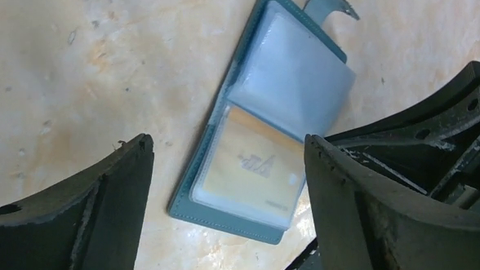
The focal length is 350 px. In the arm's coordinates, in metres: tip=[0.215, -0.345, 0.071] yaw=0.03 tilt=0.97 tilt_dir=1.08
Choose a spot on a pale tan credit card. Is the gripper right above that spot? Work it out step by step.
Pale tan credit card: at (254, 175)
Spot straight below the gripper: (165, 126)
Error right in the picture ≈ 0.060 m
Error up in the picture ≈ -0.037 m
Picture right, in the arm's axes = (cos(yaw), sin(yaw)) = (cos(0.03), sin(0.03)) = (1.000, 0.030)
Picture up, in the arm's axes = (-sin(yaw), cos(yaw)) = (-0.030, 1.000)
Move = error right × picture right + error up × picture up = 0.060 × (1.000, 0.030) + (-0.037) × (-0.030, 1.000) = (0.061, -0.035) m
Target = tip + move = (0.215, -0.345) + (0.061, -0.035) = (0.276, -0.380) m
Length of the move = √(0.061² + (-0.035)²) = 0.070 m
Lined up (within 0.02 m)? 0.070 ≥ 0.02, so no
